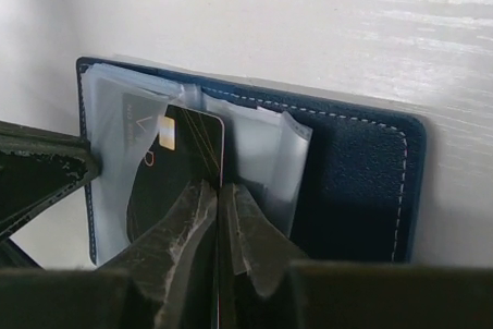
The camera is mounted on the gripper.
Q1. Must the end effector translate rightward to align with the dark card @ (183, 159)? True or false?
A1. False

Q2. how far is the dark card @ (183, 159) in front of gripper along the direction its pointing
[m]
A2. Roughly 0.016 m ahead of the tips.

